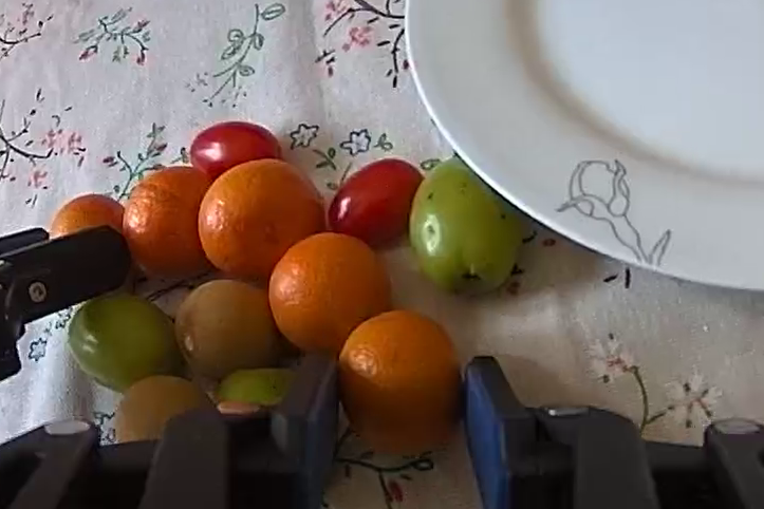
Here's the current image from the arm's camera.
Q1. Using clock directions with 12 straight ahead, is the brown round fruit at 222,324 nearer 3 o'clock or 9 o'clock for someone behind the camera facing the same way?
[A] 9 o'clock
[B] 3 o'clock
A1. [A] 9 o'clock

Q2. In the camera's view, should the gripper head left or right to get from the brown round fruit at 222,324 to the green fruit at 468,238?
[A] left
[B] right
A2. [B] right

